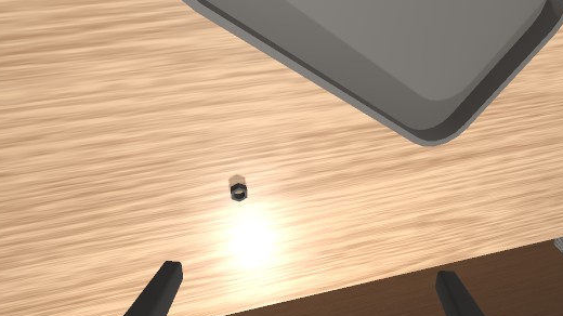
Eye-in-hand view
The gap from the gripper tips to the point at (18, 15) is around 27.0 cm.
The tray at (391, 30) lies roughly 25.6 cm from the fingertips.
Looking down the gripper's axis, the fingertips are behind the nut by 22.4 cm.
Distance from the claw tips to the point at (109, 140) is estimated at 26.0 cm.
For the fingers to line up with the nut, the hand should shift 7.2 cm to the left.
